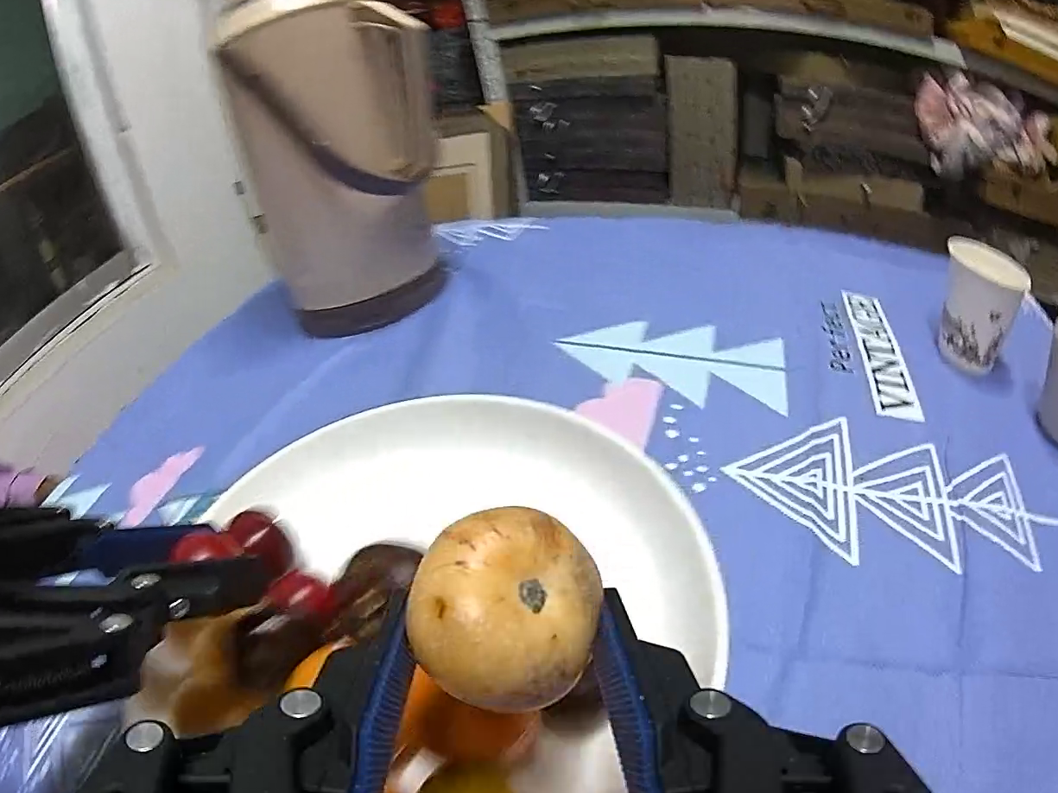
> Suppose a gust pushed the small tan round fruit near x=503, y=604 rightward in the camera's view. Would that bring it nearer to the red tomato near x=254, y=529 side to side?
no
> After img = np.fliplr(img), which side of the small tan round fruit near x=503, y=604 is the red tomato near x=254, y=529 on, left or right?
right
